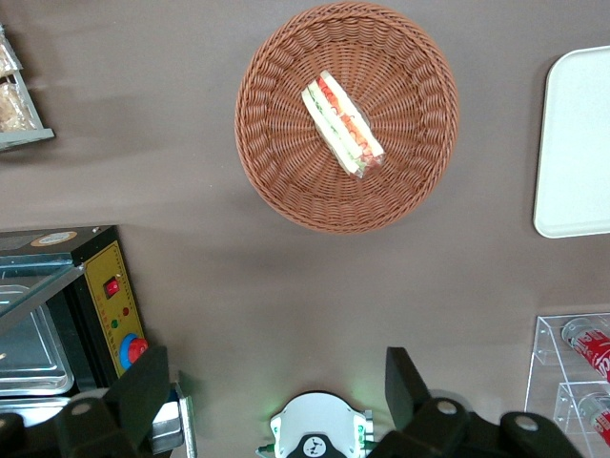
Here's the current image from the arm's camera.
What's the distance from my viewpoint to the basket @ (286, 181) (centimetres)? 55.3
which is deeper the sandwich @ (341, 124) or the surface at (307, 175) surface at (307, 175)
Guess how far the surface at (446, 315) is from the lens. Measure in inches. 25.2
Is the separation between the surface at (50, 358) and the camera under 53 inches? yes
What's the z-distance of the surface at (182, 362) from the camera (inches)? 27.6
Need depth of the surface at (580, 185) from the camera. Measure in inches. 21.7
